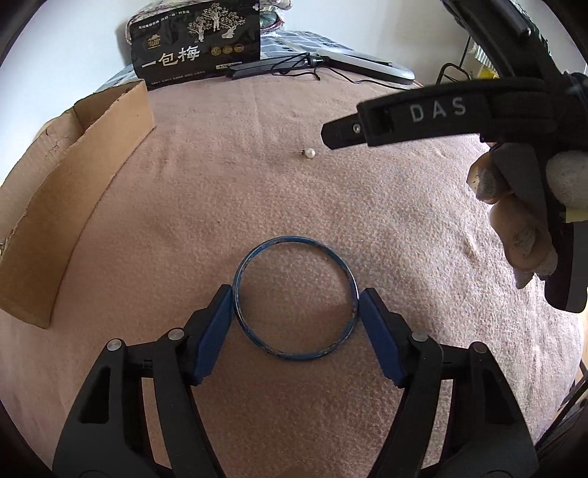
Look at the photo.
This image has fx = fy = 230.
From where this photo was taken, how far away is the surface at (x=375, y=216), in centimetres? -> 15.4 cm.
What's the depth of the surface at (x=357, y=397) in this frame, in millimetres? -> 89 mm.
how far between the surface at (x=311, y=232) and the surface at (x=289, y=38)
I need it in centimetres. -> 106.4 cm.
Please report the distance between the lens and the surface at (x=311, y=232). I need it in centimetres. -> 14.2 cm.
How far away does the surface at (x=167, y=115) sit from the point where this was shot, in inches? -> 9.0 in.
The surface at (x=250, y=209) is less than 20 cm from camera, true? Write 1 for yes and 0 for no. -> 1
